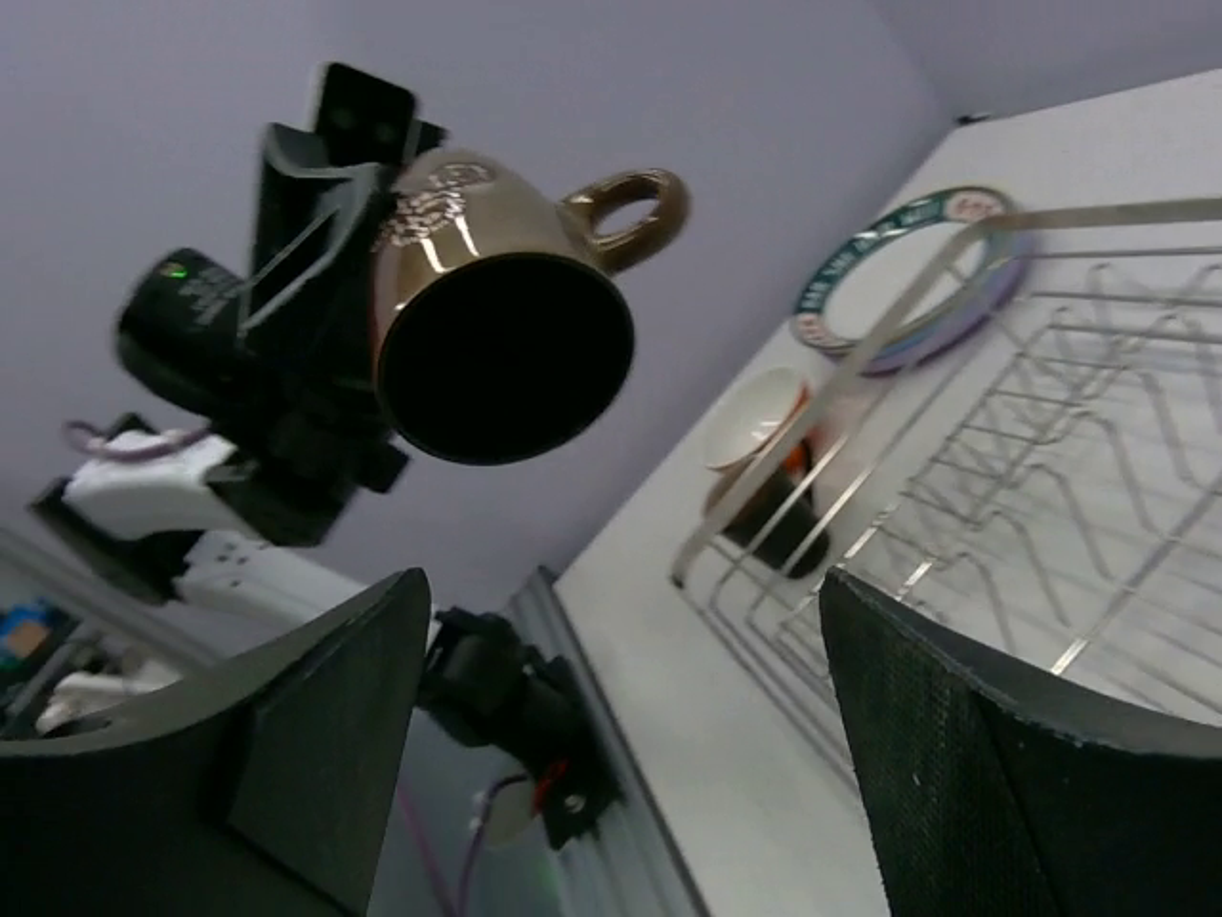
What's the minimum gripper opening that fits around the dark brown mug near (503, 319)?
I'd say 2.5 inches.
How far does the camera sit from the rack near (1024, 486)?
Depth: 18.0 inches.
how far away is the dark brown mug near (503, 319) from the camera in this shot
7.4 inches.
